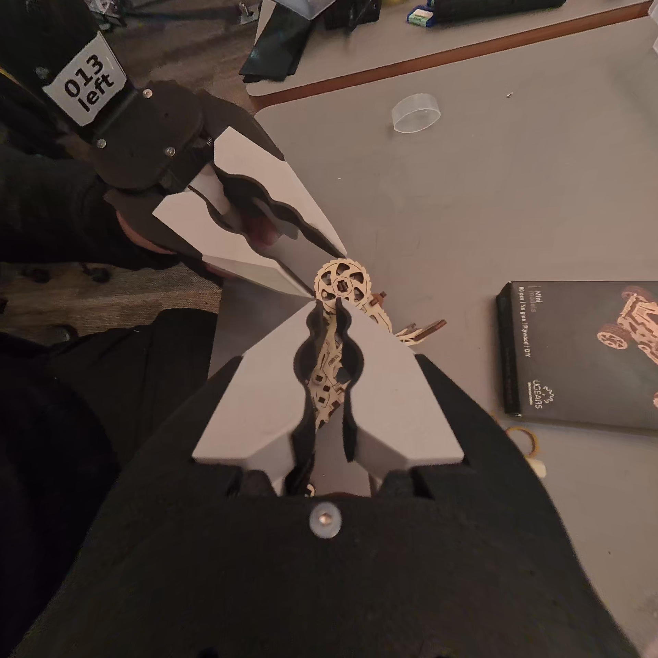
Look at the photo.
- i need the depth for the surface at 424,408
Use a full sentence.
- The distance between the lens and the surface at 424,408 is 76 mm.
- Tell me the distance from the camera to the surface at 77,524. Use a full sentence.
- The z-distance from the camera to the surface at 77,524 is 203 mm.
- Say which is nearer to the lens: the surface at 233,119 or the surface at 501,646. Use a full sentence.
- In the depth comparison of the surface at 233,119 and the surface at 501,646, the closer one is the surface at 501,646.
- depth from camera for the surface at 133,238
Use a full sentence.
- The camera's distance to the surface at 133,238 comes out to 222 mm.
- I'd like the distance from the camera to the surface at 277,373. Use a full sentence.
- Seen from the camera, the surface at 277,373 lies at a depth of 87 mm.
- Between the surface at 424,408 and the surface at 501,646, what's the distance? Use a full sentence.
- The surface at 424,408 and the surface at 501,646 are 44 mm apart.
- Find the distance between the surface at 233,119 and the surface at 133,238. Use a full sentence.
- The surface at 133,238 lies at a distance from the surface at 233,119 of about 128 mm.
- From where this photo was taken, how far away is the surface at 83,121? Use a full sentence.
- The distance between the lens and the surface at 83,121 is 151 mm.
